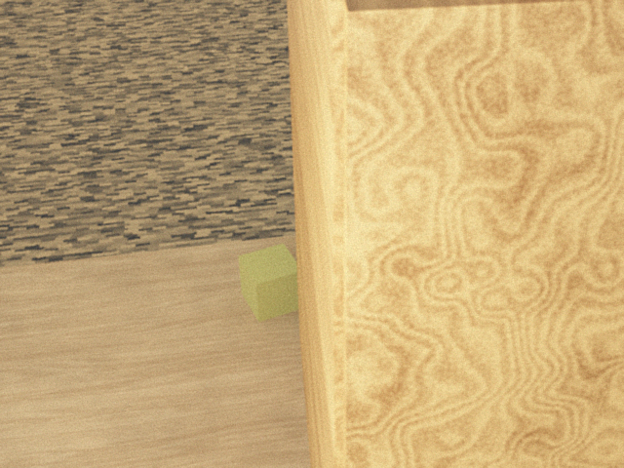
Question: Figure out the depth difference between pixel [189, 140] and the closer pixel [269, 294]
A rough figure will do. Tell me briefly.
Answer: 198 cm, approximately.

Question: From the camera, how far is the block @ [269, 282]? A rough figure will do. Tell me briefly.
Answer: Estimated at 81 cm.

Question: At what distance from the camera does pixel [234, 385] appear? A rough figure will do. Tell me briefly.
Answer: 77 cm from the camera.

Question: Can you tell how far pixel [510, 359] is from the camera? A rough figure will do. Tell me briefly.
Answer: Maybe 32 cm.

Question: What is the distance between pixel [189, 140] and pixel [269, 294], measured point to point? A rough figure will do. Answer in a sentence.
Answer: That's roughly 203 cm.

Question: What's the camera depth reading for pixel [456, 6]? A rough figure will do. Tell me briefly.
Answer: Maybe 24 cm.

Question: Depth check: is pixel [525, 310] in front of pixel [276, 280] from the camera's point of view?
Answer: yes

